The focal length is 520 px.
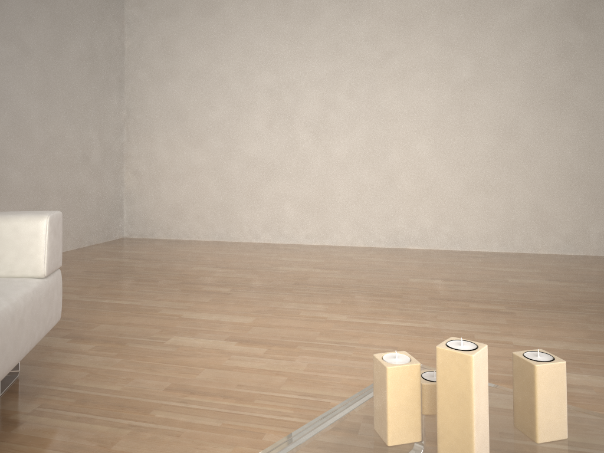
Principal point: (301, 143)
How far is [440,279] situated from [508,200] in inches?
52.1

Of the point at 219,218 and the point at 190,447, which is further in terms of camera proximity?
the point at 219,218

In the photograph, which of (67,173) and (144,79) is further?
(144,79)

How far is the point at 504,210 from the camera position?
4.22 m

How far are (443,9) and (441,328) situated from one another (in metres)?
2.93

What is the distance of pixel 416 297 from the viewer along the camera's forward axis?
9.27 feet

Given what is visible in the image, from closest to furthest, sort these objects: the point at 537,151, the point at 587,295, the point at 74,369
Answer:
1. the point at 74,369
2. the point at 587,295
3. the point at 537,151

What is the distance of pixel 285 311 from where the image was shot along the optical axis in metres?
2.57

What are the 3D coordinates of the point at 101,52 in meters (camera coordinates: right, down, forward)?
(-1.88, -0.86, 4.85)

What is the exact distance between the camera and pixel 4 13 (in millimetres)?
3776

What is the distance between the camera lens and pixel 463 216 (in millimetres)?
4301

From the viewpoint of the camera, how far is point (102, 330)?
230 centimetres

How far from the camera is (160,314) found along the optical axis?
2.53 meters

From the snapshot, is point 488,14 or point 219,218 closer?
point 488,14

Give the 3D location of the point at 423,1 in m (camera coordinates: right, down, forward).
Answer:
(1.04, -1.23, 4.44)

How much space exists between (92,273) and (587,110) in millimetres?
3878

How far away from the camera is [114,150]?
5.02 m

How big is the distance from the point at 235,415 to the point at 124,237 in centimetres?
395

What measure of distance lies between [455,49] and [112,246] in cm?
343

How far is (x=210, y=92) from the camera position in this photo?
4.95m

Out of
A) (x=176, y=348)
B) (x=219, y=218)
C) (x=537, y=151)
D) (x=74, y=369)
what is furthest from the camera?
(x=219, y=218)

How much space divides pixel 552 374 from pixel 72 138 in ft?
14.1

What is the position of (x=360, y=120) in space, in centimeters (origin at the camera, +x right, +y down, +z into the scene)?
(51, -20, 456)
